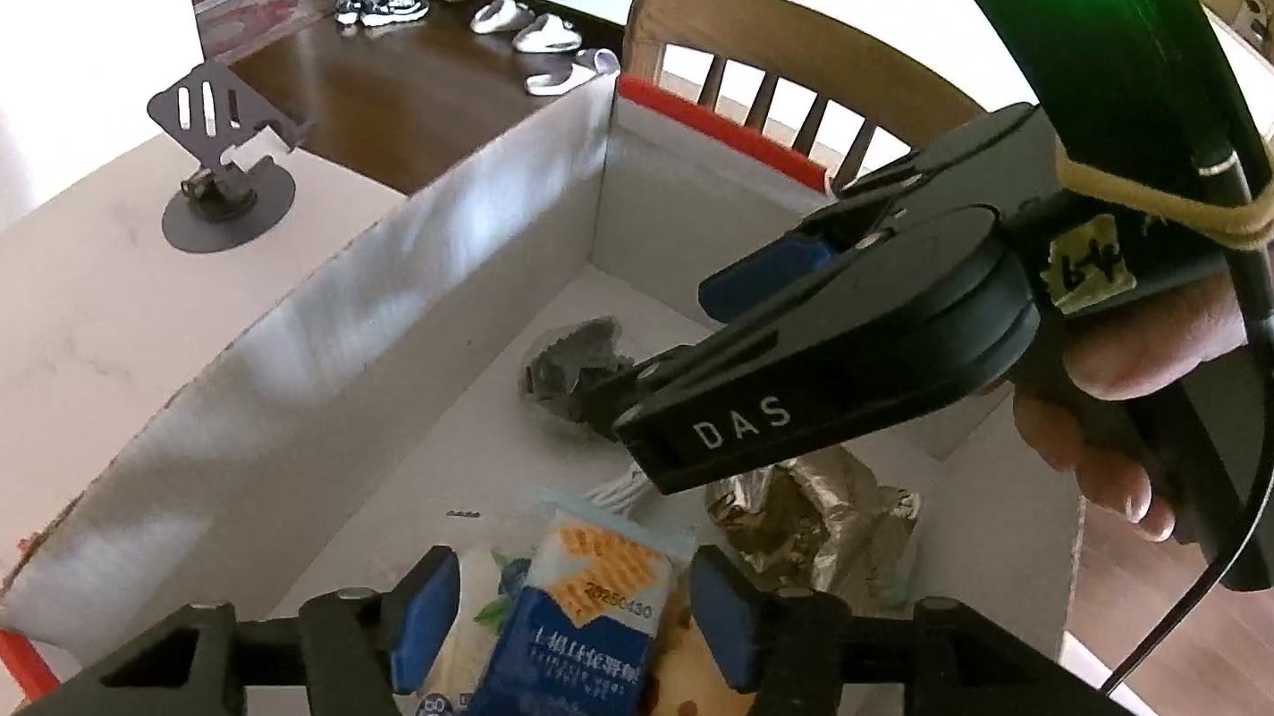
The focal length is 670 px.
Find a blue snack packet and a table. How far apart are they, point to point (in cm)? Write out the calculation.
Blue snack packet: pixel (572, 652), depth ≈ 16.5 cm
Table: pixel (1, 378), depth ≈ 25.3 cm
Difference in the image plane ≈ 30.7 cm
Depth difference = 25.3 − 16.5 = 8.8 cm
Total distance = √(difference in the image plane² + depth difference²) = √(30.7² + 8.8²) = 31.9 cm
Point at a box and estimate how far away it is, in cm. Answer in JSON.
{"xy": [420, 306], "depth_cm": 21.5}
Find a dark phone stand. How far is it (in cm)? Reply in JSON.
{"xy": [224, 180], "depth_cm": 28.1}
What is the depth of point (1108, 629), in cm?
104.5
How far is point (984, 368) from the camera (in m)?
0.077
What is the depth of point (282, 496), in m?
0.192
